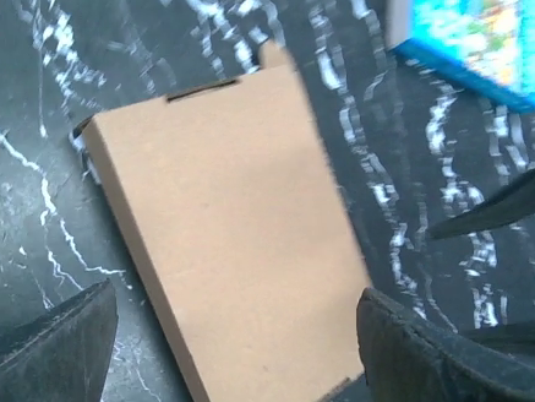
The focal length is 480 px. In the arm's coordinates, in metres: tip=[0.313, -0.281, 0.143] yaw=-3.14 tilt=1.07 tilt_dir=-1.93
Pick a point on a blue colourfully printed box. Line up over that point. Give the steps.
Blue colourfully printed box: pixel (470, 9)
Where the gripper would land: (105, 290)
Error right in the picture ≈ 0.305 m
Error up in the picture ≈ 0.244 m
Picture right, in the arm's axes = (cos(yaw), sin(yaw)) = (cos(-3.14), sin(-3.14)) = (-1.000, -0.002)
Picture up, in the arm's axes = (-sin(yaw), cos(yaw)) = (0.002, -1.000)
Move = error right * picture right + error up * picture up = 0.305 * (-1.000, -0.002) + 0.244 * (0.002, -1.000) = (-0.305, -0.245) m
Target = tip + move = (0.313, -0.281) + (-0.305, -0.245) = (0.008, -0.526) m
Length of the move = sqrt((-0.305)^2 + (-0.245)^2) = 0.391 m
Lined up already (within 0.02 m)? 0.391 >= 0.02, so no
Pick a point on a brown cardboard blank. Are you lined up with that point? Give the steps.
Brown cardboard blank: pixel (222, 191)
Where the gripper would land: (105, 290)
Error right in the picture ≈ 0.053 m
Error up in the picture ≈ 0.054 m
Picture right, in the arm's axes = (cos(yaw), sin(yaw)) = (cos(-3.14), sin(-3.14)) = (-1.000, -0.002)
Picture up, in the arm's axes = (-sin(yaw), cos(yaw)) = (0.002, -1.000)
Move = error right * picture right + error up * picture up = 0.053 * (-1.000, -0.002) + 0.054 * (0.002, -1.000) = (-0.053, -0.054) m
Target = tip + move = (0.313, -0.281) + (-0.053, -0.054) = (0.260, -0.335) m
Length of the move = sqrt((-0.053)^2 + (-0.054)^2) = 0.076 m
Lined up (within 0.02 m)? 0.076 >= 0.02, so no
